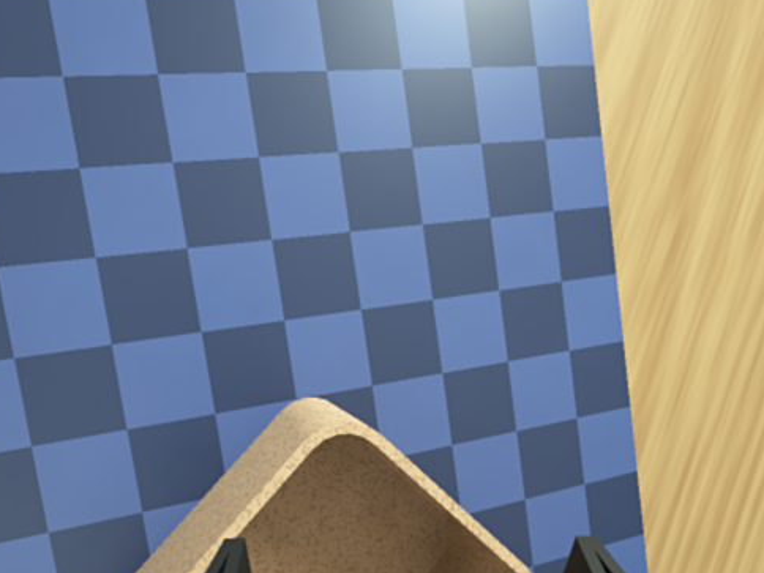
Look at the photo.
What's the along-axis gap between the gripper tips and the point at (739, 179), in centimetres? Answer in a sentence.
Along where the gripper points, the separation between its tips and the point at (739, 179) is 15.9 cm.
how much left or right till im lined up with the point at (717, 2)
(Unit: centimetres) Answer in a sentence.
The TCP must translate sideways to align with the point at (717, 2), by 13.7 cm right.
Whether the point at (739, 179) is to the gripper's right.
Yes
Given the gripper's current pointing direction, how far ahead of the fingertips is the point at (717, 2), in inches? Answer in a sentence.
The approach-axis offset between the TCP and the point at (717, 2) is 7.5 in.
